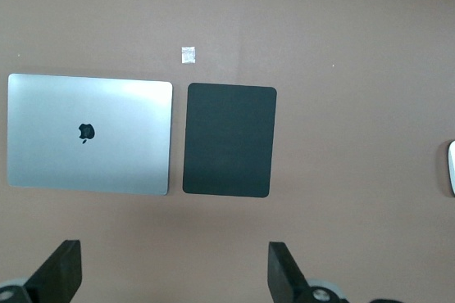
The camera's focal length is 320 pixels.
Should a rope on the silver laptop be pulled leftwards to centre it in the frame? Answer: No
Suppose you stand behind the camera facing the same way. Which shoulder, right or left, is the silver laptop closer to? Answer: Left
